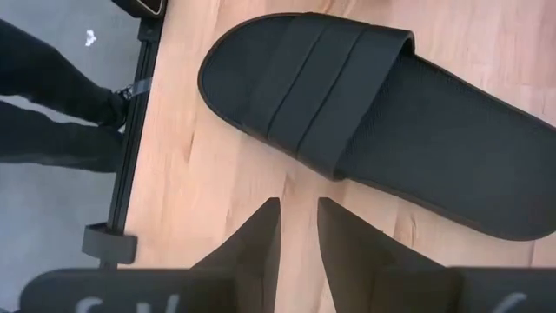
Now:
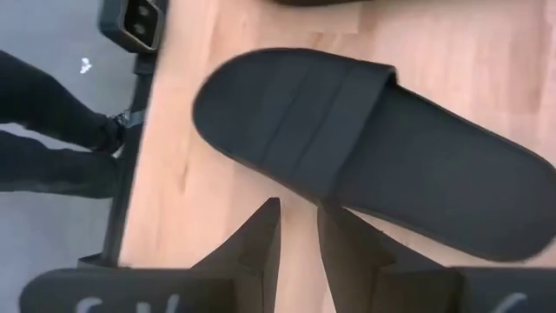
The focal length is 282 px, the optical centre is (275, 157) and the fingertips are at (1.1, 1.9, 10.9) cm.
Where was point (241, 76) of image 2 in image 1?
[249, 42]
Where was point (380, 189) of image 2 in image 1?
[390, 162]
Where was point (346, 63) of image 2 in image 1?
[359, 28]
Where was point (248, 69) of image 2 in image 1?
[256, 35]
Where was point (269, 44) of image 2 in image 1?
[279, 9]
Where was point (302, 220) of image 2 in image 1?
[308, 193]
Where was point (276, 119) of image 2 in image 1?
[284, 87]
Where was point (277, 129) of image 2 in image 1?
[285, 98]
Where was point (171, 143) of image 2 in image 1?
[177, 114]
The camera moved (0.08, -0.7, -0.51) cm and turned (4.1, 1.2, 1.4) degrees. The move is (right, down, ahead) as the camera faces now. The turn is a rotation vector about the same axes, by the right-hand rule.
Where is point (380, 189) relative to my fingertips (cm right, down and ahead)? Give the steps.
Same point in image 1: (390, 162)
Lens distortion: small, but the shift is too small to rely on once the turn is undone
Depth by eye ≈ 20.3 cm
Right of the camera = (x - centre x) · depth / focal length = (380 - 275) · 20.3 / 282 = 7.6 cm
Down from the camera = (y - centre y) · depth / focal length = (189 - 157) · 20.3 / 282 = 2.3 cm
From the fingertips = (right, down, depth) - fingertips = (7.6, 2.3, 20.3) - (1.1, 1.9, 10.9) = (6.5, 0.4, 9.4) cm
Between the fingers? no
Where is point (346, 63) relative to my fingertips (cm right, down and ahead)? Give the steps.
Same point in image 1: (359, 28)
Lens distortion: small
With the camera's turn undone = (359, 28) rotated by (-4.1, -1.2, -1.4) degrees = (347, 50)
Parallax in y = 50 - 63 = -13 px
Pixels from centre = 50 - 157 = -107 px
Depth = (focal length · move down - pixels from centre · move ahead) / parallax = (282 · (-0.7) - (-107) · (-0.51)) / (-13) = (-197.4 - 54.57) / (-13) = -251.97 / (-13) = 19.4 cm
Right of the camera = (x - centre x) · depth / focal length = (346 - 275) · 19.4 / 282 = 4.9 cm
Down from the camera = (y - centre y) · depth / focal length = (63 - 157) · 19.4 / 282 = -6.5 cm
From the fingertips = (right, down, depth) - fingertips = (4.9, -6.5, 19.4) - (1.1, 1.9, 10.9) = (3.8, -8.4, 8.5) cm
Between the fingers? no
